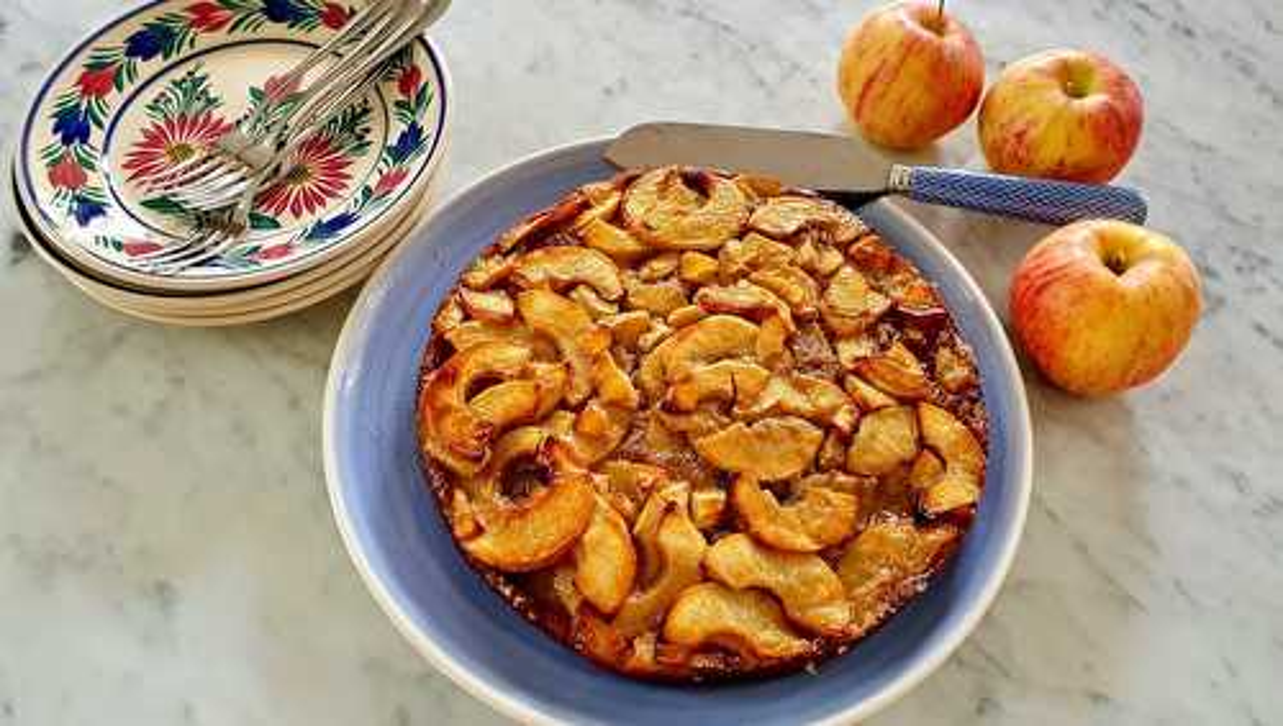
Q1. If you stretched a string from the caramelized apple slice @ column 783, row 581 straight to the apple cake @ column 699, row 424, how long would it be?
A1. 7.5 cm

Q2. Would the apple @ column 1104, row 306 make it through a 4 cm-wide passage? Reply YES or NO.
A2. NO

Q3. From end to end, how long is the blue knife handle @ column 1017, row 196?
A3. 11.4 cm

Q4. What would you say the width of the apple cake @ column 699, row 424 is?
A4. 22.2 cm

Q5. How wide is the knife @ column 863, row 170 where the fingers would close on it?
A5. 2.6 cm

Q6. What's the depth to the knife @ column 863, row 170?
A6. 85.9 cm

